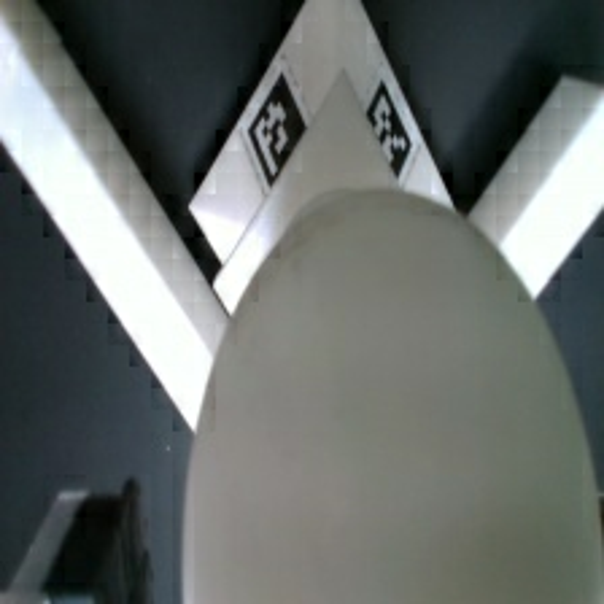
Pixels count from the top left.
**Camera distance of pixel (165, 349)?**
17.7 cm

**Guess how far pixel (578, 182) is from the lens.**
16.1 cm

**How far is pixel (31, 217) from where the picture was taken?**
19.7 cm

**How much is the distance from pixel (289, 133) to pixel (31, 217)?**
12.3 cm

**Pixel (289, 133) is how far from the camera?**
17.4 cm

